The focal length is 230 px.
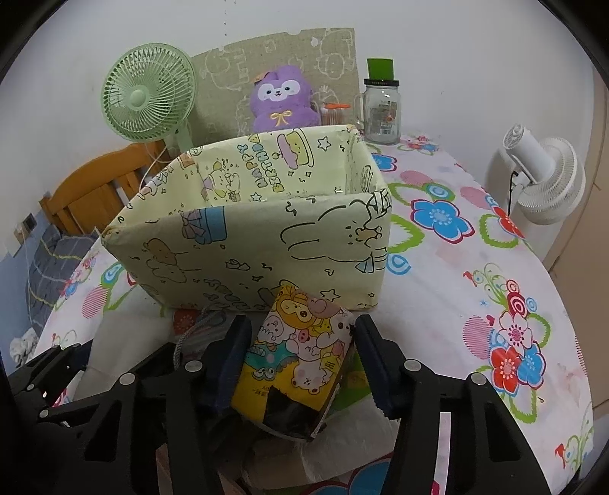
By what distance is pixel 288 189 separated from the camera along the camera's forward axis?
25.2 centimetres

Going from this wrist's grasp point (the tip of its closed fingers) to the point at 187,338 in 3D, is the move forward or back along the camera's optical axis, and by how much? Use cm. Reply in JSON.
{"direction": "forward", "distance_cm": 3.9}

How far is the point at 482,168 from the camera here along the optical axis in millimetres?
542

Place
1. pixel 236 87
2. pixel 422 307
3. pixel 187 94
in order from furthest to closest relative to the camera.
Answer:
1. pixel 236 87
2. pixel 187 94
3. pixel 422 307

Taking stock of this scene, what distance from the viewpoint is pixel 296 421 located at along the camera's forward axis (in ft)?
0.286

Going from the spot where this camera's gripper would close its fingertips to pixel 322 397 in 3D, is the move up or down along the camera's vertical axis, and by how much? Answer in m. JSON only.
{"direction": "down", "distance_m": 0.026}

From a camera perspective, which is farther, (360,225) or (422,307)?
(422,307)

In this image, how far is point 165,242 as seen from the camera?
0.121 meters

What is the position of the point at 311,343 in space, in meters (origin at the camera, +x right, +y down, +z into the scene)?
(0.004, 0.040, 0.109)

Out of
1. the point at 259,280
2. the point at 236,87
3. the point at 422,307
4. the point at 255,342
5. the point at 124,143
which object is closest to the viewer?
the point at 255,342

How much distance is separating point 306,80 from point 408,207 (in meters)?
0.386

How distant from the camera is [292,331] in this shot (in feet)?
0.366

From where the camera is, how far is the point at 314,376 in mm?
100

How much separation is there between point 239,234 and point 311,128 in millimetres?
156

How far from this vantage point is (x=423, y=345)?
143mm

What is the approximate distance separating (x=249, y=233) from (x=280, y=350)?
0.059 meters

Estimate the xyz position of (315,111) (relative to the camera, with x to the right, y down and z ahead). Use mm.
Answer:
(28, -324, 435)

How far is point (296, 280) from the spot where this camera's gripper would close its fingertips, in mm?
29

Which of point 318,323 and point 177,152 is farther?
point 177,152

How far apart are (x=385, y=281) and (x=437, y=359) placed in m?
0.079

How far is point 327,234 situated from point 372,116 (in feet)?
1.320

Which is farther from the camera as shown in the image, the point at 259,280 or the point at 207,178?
the point at 207,178

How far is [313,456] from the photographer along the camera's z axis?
93 millimetres

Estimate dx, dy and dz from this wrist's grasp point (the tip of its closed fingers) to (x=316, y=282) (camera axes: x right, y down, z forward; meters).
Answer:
(0.007, -0.023, 0.014)

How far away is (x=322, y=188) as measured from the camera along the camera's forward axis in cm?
24.9

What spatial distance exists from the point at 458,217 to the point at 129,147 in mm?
819

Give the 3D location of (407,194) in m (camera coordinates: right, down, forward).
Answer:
(0.137, -0.086, 0.276)
